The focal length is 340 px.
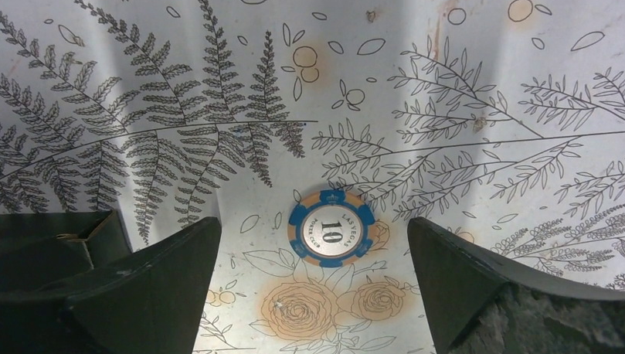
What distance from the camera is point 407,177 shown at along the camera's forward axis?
0.143 meters

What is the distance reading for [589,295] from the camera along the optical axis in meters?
0.062

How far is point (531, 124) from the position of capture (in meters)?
0.134

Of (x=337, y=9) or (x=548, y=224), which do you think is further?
(x=548, y=224)

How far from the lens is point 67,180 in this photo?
14.5cm

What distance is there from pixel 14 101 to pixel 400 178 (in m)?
0.159

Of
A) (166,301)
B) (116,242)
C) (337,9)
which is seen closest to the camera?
(166,301)

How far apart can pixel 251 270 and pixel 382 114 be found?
0.096 m

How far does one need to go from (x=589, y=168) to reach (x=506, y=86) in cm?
5.6

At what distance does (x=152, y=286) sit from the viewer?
0.089m

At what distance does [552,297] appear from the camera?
61 mm

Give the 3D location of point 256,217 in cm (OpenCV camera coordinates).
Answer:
(-2.5, 1.8, 15.1)

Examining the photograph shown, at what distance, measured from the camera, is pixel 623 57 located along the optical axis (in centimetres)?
12.5

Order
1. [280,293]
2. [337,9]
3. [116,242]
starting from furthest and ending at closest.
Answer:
[280,293], [116,242], [337,9]

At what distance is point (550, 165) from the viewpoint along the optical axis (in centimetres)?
14.1

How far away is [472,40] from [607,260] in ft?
0.429

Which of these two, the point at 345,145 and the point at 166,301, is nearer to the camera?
the point at 166,301

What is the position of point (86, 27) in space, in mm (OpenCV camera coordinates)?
(-82, -54, 121)

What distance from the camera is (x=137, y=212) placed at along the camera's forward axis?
151 millimetres

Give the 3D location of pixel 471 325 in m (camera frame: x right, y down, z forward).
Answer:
(0.043, 0.040, 0.088)

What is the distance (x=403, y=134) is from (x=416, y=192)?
0.027m

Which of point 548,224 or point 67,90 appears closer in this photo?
point 67,90

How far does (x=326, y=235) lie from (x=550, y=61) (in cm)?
11.2
